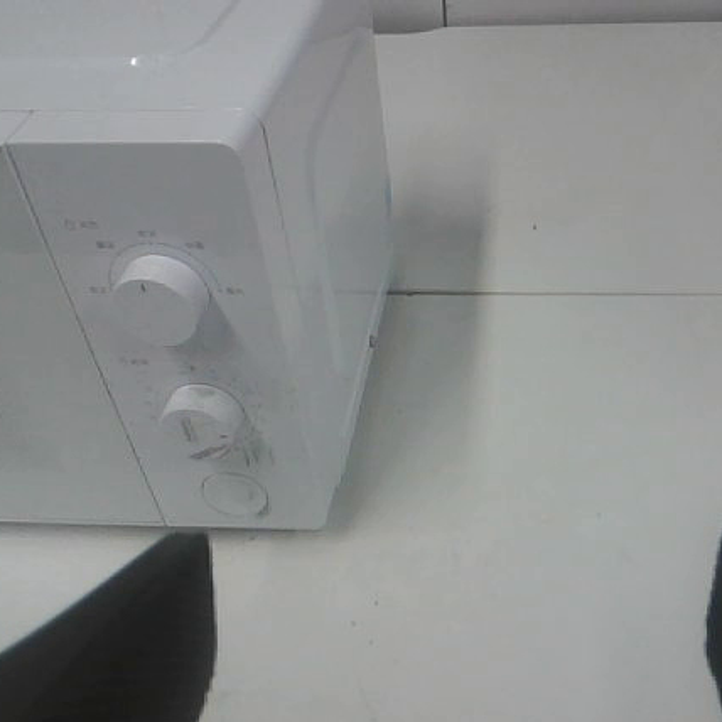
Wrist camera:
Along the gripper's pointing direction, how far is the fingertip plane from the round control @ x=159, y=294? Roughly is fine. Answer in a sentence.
In the pointing direction, the distance still to close between the jaws and the round control @ x=159, y=294 is 24 cm.
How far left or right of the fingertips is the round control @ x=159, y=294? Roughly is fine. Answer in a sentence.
With respect to the gripper tips, the lateral displacement of the round control @ x=159, y=294 is 12 cm to the left.
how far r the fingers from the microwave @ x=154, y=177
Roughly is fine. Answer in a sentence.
The Euclidean distance from the gripper fingertips to the microwave @ x=154, y=177 is 26 cm.
